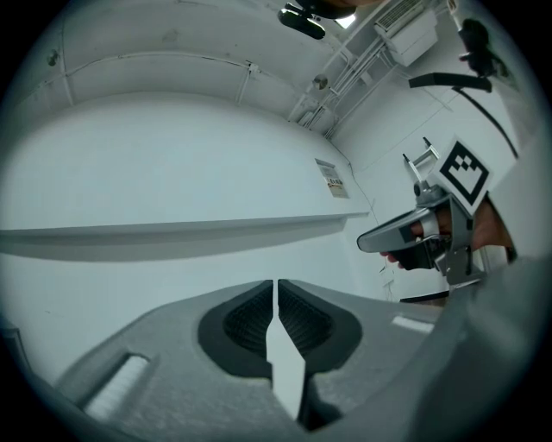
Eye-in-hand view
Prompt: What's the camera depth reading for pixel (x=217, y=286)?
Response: Around 63.1 cm

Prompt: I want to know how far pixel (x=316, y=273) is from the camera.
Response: Around 95.9 cm

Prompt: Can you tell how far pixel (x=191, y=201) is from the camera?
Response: Around 57.8 cm

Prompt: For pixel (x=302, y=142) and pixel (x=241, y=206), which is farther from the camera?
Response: Pixel (x=302, y=142)

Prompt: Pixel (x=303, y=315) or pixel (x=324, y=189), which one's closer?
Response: Pixel (x=303, y=315)

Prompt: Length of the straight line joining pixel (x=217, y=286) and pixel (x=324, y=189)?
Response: Around 114.8 cm

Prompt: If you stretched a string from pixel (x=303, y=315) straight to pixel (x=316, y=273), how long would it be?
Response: Around 100.7 cm

